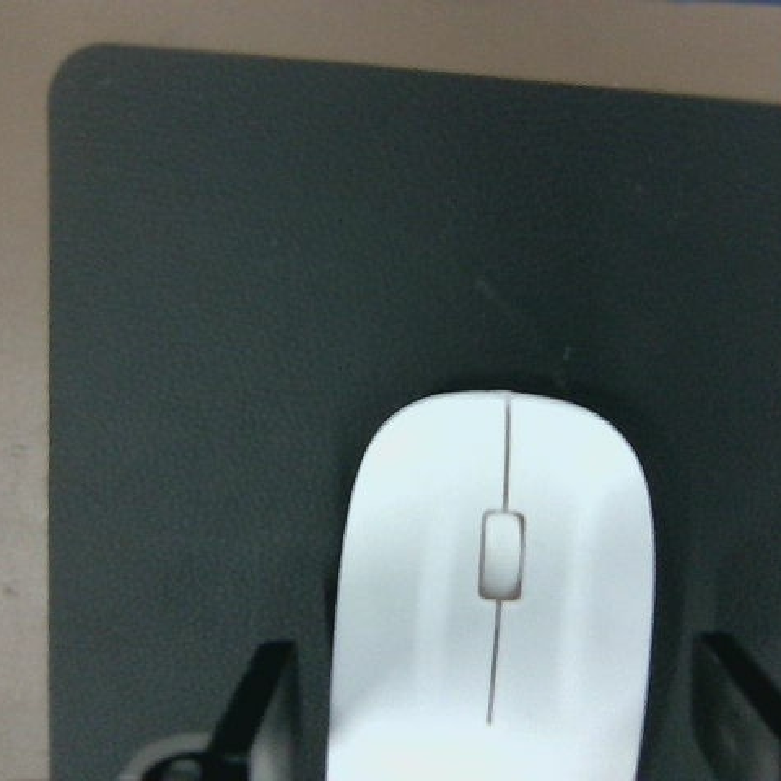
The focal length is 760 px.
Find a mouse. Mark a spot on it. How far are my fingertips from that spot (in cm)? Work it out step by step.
Where the fingertips would meet: pixel (491, 662), depth ≈ 16.0 cm
Mouse: pixel (495, 594), depth ≈ 13.9 cm
Forward = object depth - fingertip depth = 13.9 - 16.0 = -2.1 cm
Right of the fingertips ≈ -0.1 cm
Down from the fingertips ≈ -2.0 cm
Distance = √(forward² + right² + down²) = √((-2.1)² + (-0.1)² + (-2.0)²) = 2.9 cm
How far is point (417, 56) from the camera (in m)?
0.142
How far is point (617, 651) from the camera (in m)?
0.141
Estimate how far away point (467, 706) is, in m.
0.141
